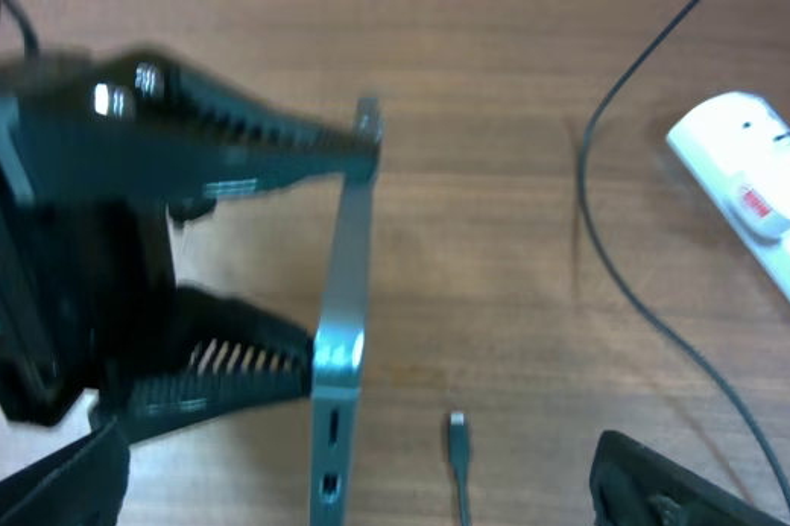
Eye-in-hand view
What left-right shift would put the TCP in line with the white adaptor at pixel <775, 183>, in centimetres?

Close to 25.2 centimetres right.

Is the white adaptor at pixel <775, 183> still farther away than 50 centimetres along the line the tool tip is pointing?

nope

